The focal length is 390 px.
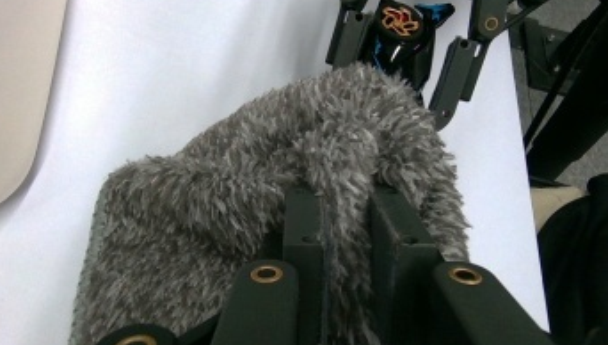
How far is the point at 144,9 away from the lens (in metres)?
0.23

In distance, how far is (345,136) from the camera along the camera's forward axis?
4.24 inches

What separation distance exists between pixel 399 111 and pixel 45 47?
17.5 centimetres

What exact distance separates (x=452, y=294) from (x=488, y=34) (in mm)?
120

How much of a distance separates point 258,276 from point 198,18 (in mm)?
206

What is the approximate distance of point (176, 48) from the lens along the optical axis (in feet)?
0.73

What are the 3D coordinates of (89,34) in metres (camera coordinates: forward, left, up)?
(0.219, 0.120, 0.077)

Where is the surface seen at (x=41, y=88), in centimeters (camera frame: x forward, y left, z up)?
(18.2, 12.3, 3.9)

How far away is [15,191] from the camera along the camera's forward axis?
17.4cm

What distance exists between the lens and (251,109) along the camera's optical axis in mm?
135

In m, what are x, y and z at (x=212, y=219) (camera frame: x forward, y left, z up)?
(0.106, 0.025, -0.013)

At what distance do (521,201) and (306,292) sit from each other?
6.88 inches

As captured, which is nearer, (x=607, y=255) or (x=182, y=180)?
(x=182, y=180)

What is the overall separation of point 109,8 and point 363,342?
0.23m

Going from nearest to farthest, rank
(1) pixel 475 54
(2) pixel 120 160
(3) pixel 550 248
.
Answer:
(1) pixel 475 54
(2) pixel 120 160
(3) pixel 550 248

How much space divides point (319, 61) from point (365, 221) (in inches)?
6.30

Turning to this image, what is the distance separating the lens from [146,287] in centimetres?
10.7

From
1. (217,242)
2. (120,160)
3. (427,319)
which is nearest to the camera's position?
(427,319)

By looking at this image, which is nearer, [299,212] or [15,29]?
[299,212]

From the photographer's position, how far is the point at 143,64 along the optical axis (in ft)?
0.70

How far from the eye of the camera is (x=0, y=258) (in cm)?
16.0

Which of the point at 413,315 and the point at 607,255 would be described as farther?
the point at 607,255

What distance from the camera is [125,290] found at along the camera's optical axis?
0.11 metres
